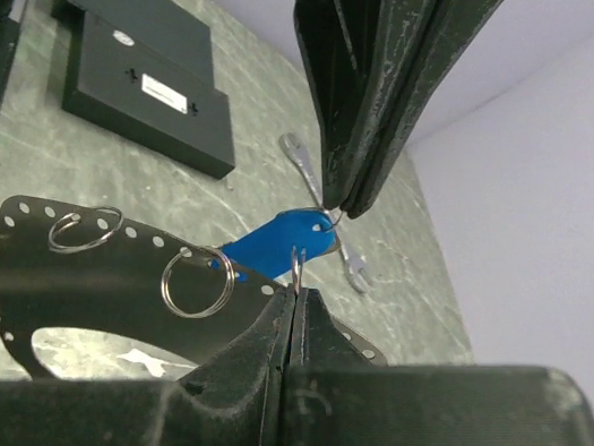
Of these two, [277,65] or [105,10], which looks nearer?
[105,10]

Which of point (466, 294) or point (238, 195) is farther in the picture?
point (466, 294)

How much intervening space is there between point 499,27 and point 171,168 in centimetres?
61.8

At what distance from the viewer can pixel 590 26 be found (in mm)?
810

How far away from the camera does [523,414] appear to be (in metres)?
0.031

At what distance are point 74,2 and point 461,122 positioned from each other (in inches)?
28.69

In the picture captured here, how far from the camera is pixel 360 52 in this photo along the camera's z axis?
5.80 inches

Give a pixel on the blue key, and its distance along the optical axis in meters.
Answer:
[277, 239], 0.163 meters

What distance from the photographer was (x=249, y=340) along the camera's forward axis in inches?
3.96

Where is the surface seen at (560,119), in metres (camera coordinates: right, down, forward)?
(0.444, -0.174, 0.810)

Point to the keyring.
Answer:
[166,291]

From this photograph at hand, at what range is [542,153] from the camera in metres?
0.812

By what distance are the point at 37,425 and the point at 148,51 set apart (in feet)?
1.594

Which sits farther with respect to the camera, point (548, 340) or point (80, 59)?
point (548, 340)

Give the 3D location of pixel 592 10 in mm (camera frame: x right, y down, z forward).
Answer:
(482, -346, 785)

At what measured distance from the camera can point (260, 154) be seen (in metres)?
0.580

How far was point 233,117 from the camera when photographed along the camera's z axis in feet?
1.884

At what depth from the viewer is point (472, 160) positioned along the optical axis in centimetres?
90.2

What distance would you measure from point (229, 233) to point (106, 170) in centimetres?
12.5
